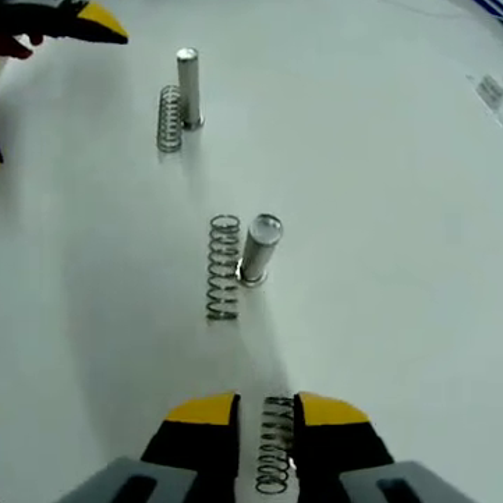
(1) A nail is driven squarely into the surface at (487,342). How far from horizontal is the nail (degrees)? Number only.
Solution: 90
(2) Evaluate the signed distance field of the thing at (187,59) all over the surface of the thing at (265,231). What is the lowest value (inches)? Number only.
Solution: 4
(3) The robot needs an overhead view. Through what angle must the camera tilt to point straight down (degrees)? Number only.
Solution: 20
